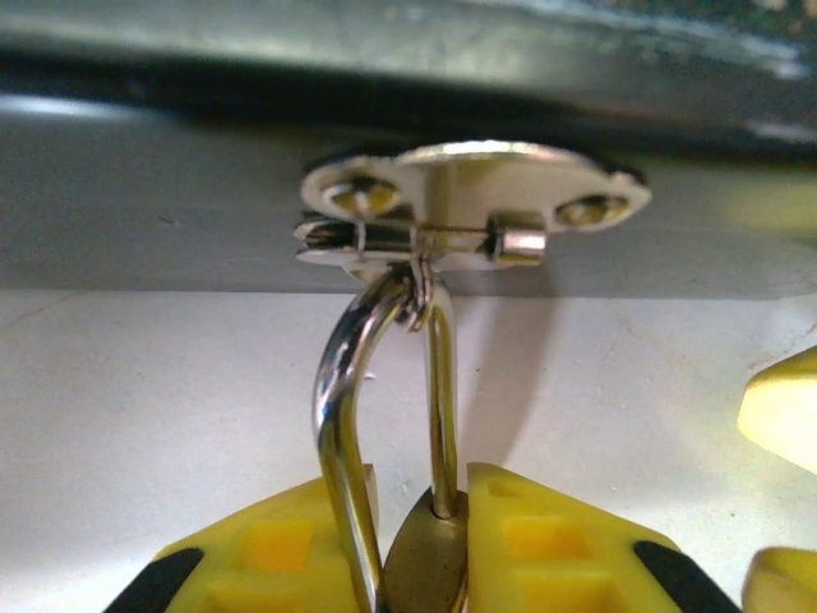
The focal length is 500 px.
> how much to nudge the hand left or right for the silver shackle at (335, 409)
left 1.0cm
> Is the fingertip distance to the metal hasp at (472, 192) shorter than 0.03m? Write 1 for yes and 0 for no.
0
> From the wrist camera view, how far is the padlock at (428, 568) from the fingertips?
around 1.7cm
